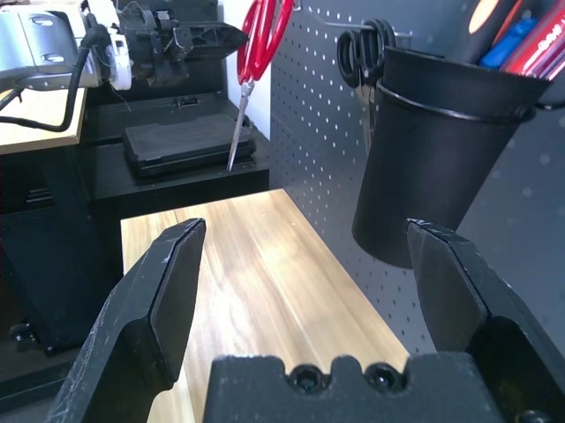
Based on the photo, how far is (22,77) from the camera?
24.1 centimetres

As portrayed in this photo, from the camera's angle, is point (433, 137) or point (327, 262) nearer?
point (433, 137)

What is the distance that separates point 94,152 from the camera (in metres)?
0.976

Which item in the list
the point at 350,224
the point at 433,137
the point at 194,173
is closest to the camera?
the point at 433,137

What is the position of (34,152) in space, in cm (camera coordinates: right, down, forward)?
(-38.3, -8.8, 54.7)

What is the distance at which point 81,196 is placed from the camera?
24.26 inches

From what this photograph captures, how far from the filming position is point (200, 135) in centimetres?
96.6

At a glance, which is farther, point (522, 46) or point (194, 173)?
point (194, 173)

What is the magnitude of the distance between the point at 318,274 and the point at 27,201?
0.659 meters

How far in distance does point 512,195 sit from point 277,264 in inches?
12.40

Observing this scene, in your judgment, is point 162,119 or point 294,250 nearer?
point 294,250

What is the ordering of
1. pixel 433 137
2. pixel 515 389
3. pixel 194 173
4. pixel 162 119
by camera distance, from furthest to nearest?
pixel 162 119 > pixel 194 173 > pixel 433 137 > pixel 515 389

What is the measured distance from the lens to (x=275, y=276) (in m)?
0.478

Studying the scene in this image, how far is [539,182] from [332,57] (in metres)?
0.275

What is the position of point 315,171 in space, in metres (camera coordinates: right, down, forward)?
(0.054, -0.056, 0.522)

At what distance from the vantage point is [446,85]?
15.9 cm

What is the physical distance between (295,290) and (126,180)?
0.589 meters

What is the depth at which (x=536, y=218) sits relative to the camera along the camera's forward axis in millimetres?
230

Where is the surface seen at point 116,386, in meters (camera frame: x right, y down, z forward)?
(-0.033, 0.036, 0.071)

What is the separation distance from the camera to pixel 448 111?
0.530ft

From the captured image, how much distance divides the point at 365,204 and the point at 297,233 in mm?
339

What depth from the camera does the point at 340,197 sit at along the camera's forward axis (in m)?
0.467

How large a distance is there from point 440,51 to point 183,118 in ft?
3.333
